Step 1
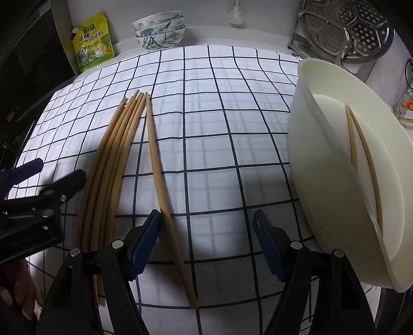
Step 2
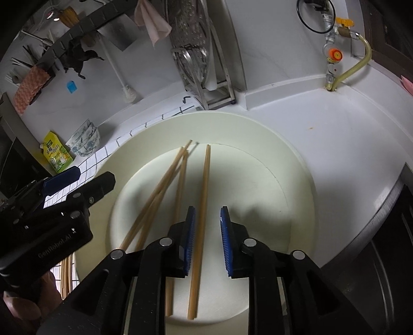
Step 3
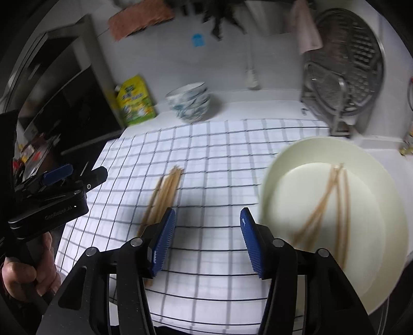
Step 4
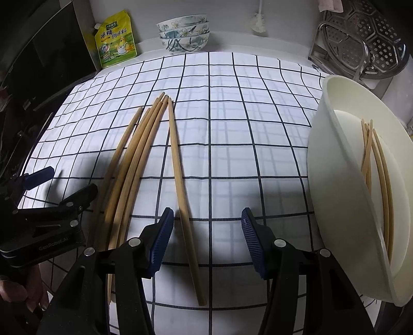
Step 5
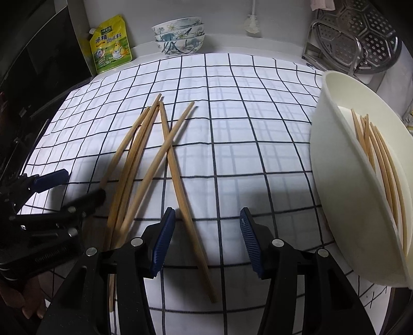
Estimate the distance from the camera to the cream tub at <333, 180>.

Approximately 92 millimeters.

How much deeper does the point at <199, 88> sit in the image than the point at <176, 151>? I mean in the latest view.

Approximately 57 millimeters.

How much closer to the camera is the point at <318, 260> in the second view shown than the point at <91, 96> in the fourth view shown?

109 millimeters.

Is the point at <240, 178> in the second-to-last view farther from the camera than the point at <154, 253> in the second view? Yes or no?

Yes.

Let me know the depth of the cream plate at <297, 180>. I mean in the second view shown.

Approximately 137 millimeters.

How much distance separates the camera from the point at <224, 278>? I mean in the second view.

Approximately 136 millimeters.

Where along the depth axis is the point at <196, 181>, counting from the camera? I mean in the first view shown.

Approximately 139 millimeters.

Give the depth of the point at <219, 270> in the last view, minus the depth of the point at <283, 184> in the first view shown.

-32 millimeters.

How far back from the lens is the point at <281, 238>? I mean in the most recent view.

Approximately 115 millimeters.

